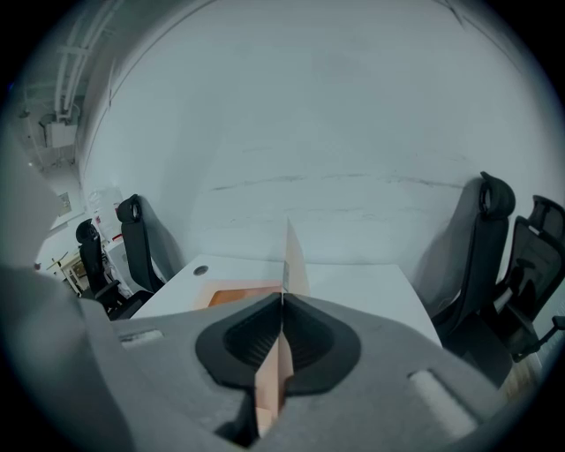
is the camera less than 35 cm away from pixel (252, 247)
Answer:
No.
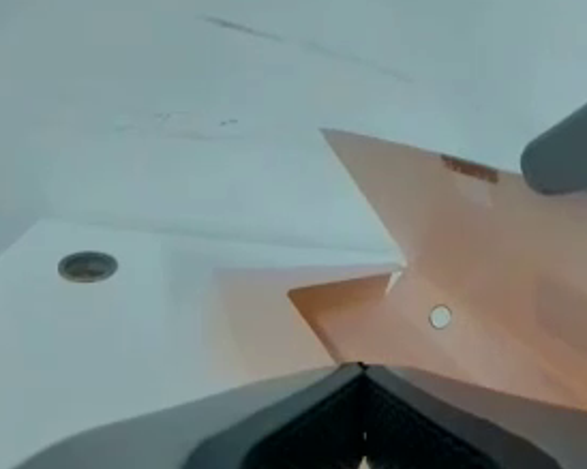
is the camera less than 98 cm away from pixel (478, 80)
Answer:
Yes.
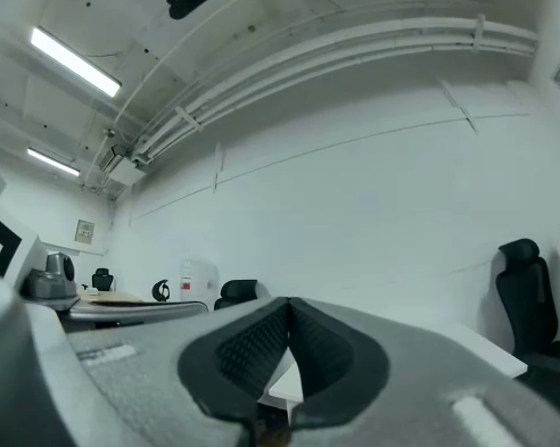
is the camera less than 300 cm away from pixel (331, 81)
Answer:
Yes.
